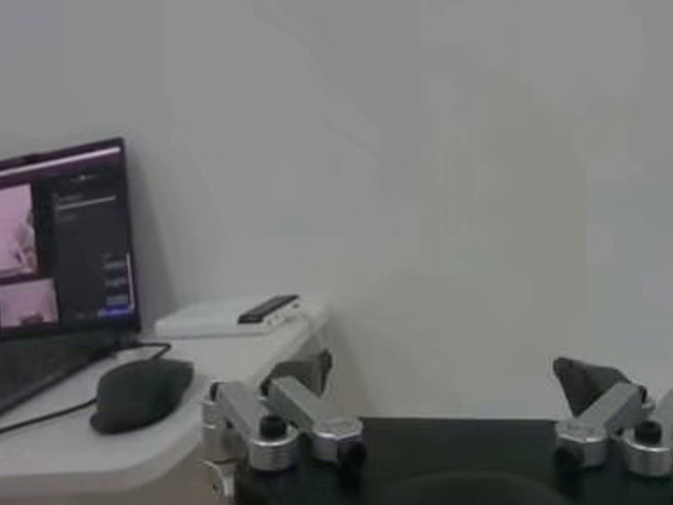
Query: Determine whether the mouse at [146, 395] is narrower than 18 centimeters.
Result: yes
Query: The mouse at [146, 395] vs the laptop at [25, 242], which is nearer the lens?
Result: mouse
